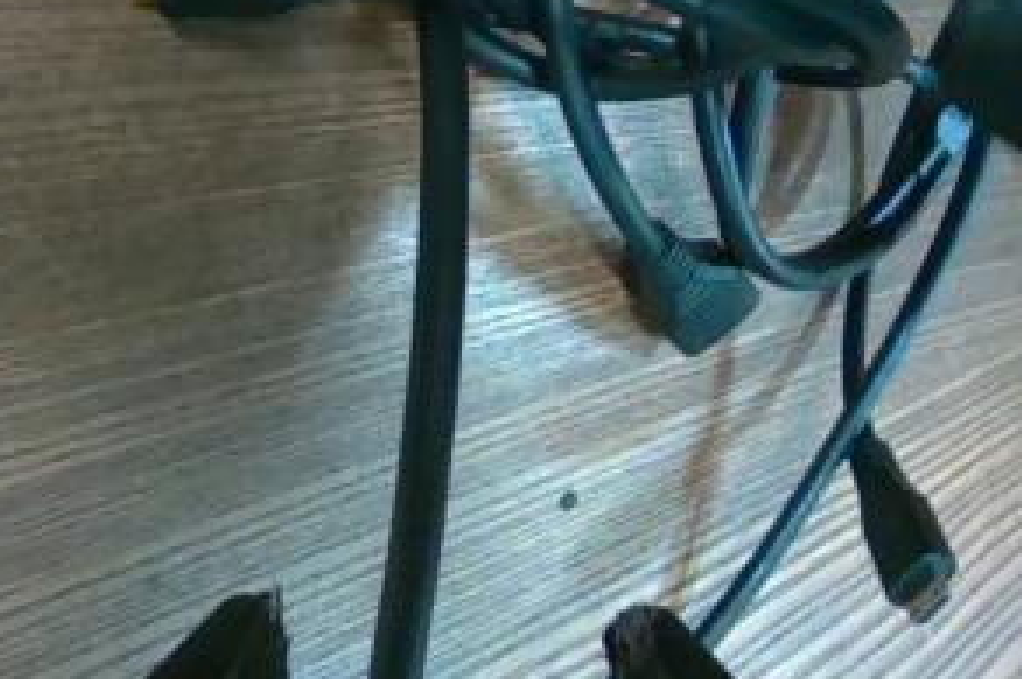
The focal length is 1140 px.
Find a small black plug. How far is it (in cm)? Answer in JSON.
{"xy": [698, 292], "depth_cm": 22.3}
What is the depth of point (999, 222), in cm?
34.5
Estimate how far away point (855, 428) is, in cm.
28.2
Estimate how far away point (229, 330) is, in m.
0.170
